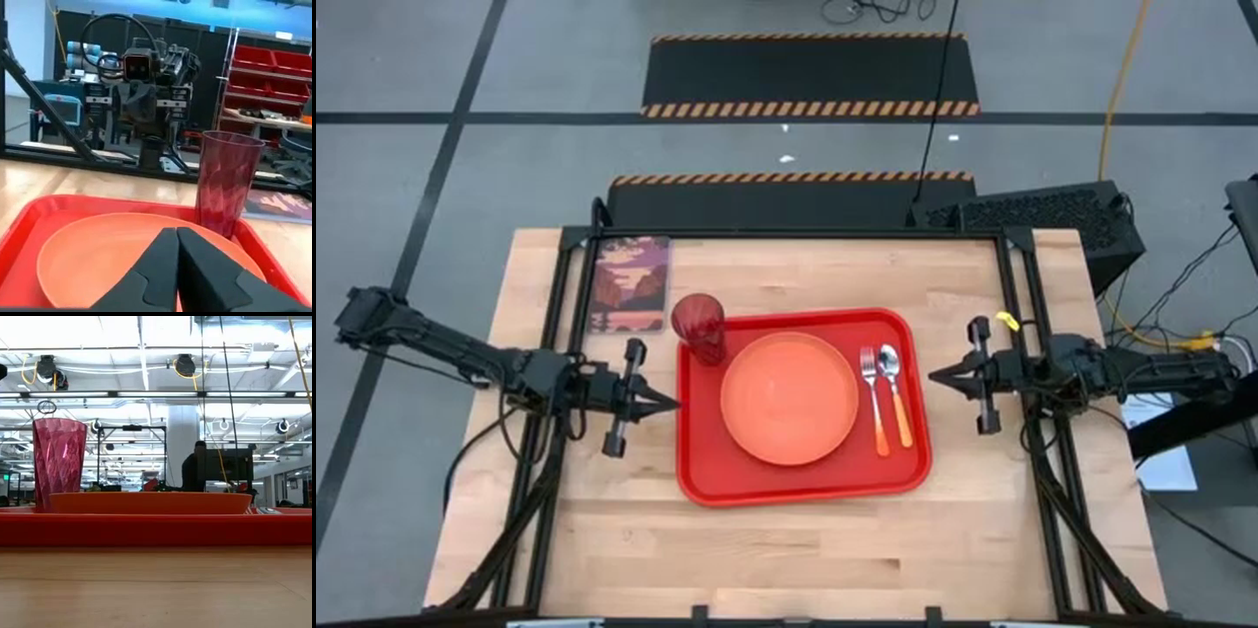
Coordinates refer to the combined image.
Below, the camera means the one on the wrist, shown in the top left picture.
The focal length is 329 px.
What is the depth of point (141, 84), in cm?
53.3
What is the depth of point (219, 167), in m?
0.445
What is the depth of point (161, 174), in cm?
73.4
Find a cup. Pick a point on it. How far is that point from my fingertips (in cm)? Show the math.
Where the fingertips would meet: at (173, 239), depth ≈ 10.9 cm
Cup: at (228, 185), depth ≈ 44.7 cm
Ahead = object depth - fingertip depth = 44.7 - 10.9 = 33.8 cm
Right of the fingertips ≈ 10.7 cm
Down from the fingertips ≈ -1.7 cm
Distance = √(ahead² + right² + down²) = √(33.8² + 10.7² + (-1.7)²) = 35.5 cm
